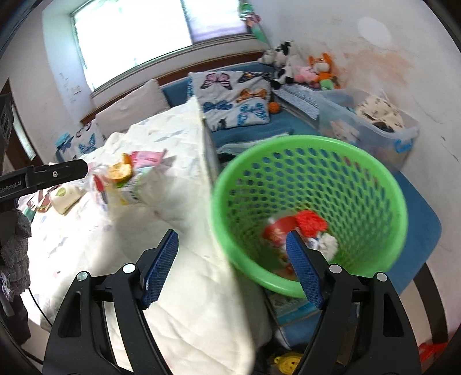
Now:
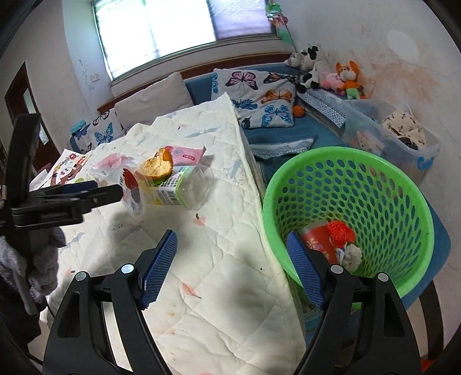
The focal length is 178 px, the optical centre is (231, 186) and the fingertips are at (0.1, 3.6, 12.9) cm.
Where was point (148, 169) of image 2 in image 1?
[114, 173]
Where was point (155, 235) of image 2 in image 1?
[122, 232]
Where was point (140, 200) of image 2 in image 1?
[108, 202]
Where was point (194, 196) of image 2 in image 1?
[153, 194]
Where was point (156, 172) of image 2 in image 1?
[120, 175]
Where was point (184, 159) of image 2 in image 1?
[147, 161]
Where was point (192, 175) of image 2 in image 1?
[150, 175]
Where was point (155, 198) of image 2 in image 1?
[120, 198]
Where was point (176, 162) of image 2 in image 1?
[140, 165]
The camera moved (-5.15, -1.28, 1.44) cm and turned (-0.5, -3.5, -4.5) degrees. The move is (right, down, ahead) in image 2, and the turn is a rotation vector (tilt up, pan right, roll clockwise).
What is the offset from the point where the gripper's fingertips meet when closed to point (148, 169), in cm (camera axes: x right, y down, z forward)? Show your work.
In image 1: (114, 173)
Lens distortion: too large to triangulate
Estimated depth ≈ 23.4 cm
Right of the camera ≈ -12.0 cm
Down from the camera ≈ -2.4 cm
Offset = (right, down, depth) - fingertips = (-12.0, -2.4, 23.4) - (0.1, 3.6, 12.9) = (-12.1, -6.0, 10.5) cm
Between the fingers? no
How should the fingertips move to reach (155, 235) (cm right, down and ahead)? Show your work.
In image 1: (122, 232)
Lens distortion: too large to triangulate
Estimated depth ≈ 22.5 cm
Right of the camera ≈ -10.6 cm
Down from the camera ≈ 6.9 cm
Offset = (right, down, depth) - fingertips = (-10.6, 6.9, 22.5) - (0.1, 3.6, 12.9) = (-10.7, 3.3, 9.6) cm
Between the fingers? no
